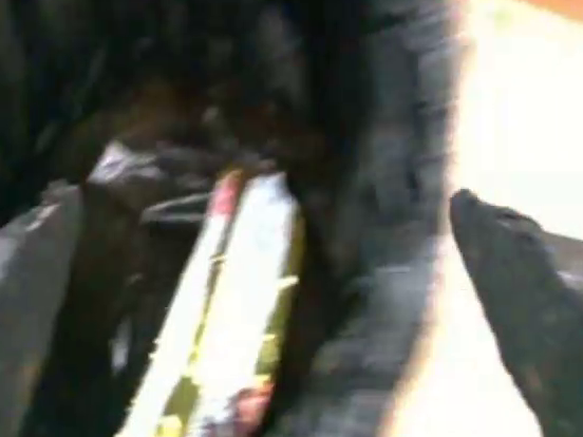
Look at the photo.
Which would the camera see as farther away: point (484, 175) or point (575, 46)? Point (575, 46)
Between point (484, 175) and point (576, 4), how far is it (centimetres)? 39.8 cm
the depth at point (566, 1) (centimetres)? 90.6 cm
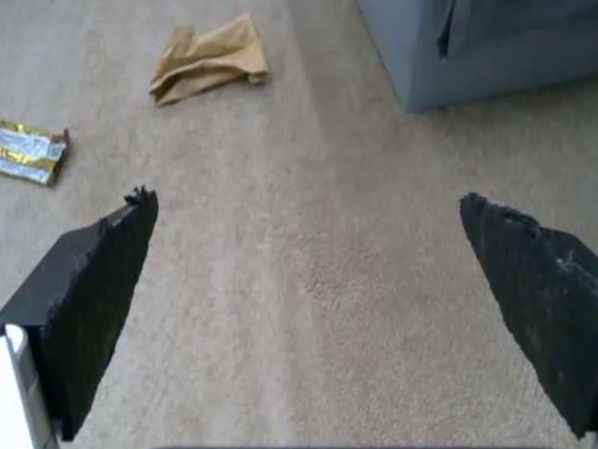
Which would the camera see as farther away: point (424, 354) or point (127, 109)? Point (127, 109)
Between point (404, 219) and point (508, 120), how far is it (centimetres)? 19.7 cm
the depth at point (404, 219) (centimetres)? 44.0 cm
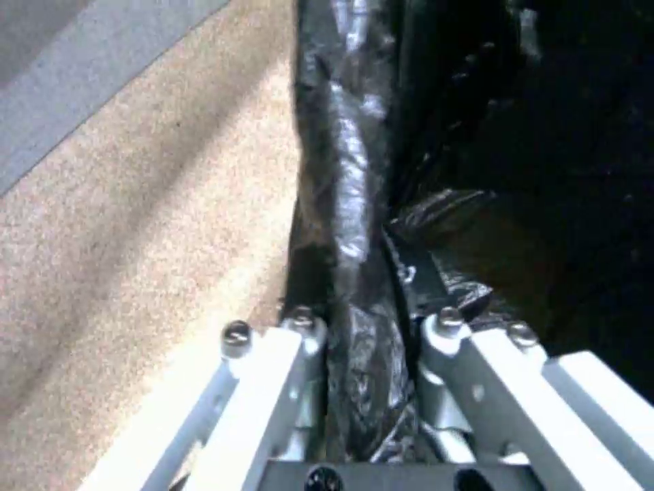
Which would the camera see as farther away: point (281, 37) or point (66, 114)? Point (281, 37)
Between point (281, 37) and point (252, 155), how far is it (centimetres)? 13.9 cm
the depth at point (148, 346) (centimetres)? 32.2 cm
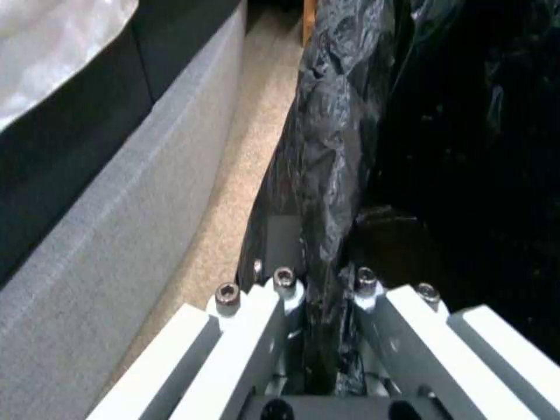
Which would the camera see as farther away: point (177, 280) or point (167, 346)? Point (177, 280)
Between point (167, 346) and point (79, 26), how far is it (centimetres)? 23.4 cm
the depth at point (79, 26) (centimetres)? 21.9 cm
